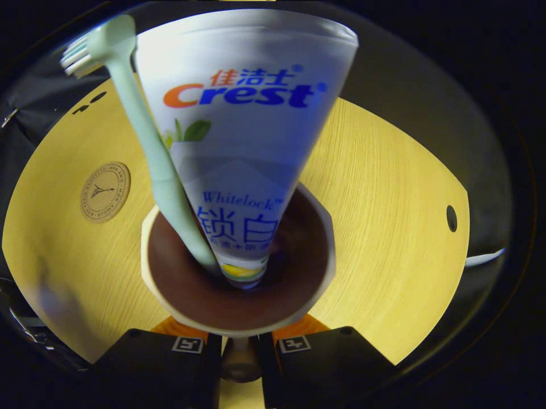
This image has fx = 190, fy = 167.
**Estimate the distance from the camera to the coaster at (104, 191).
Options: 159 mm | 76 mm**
159 mm

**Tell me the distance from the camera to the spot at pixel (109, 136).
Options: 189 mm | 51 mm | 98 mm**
189 mm

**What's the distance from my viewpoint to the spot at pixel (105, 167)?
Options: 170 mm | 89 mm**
170 mm

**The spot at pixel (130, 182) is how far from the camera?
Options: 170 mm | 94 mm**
170 mm

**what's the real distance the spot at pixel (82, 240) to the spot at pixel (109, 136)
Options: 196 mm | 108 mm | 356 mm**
196 mm

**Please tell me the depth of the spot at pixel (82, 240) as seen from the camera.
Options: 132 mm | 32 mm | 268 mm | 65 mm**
132 mm

